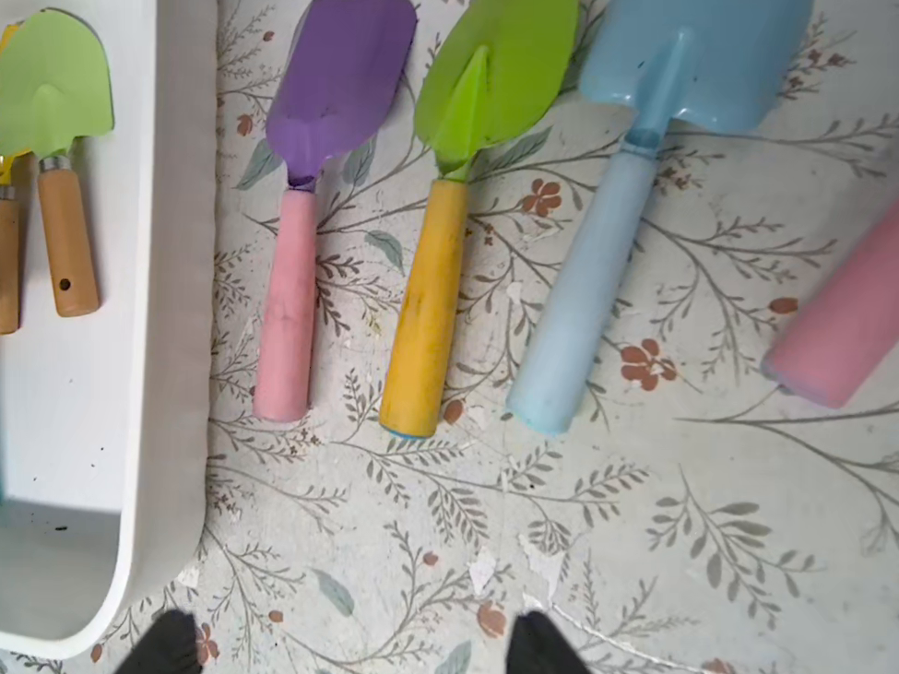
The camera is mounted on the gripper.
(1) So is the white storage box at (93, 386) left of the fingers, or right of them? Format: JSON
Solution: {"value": "left"}
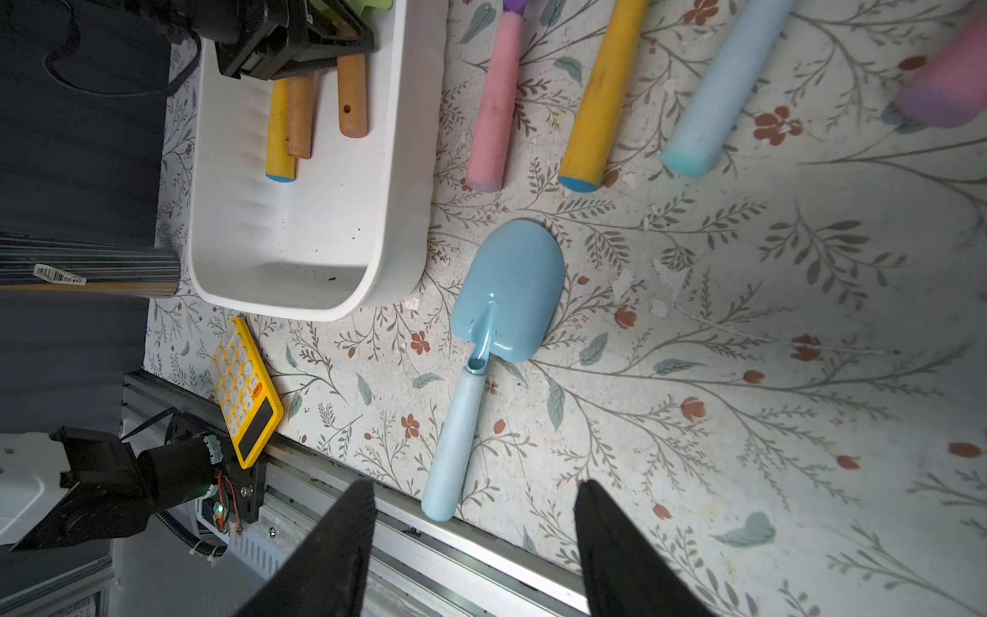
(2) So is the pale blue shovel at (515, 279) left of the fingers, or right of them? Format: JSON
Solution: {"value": "right"}
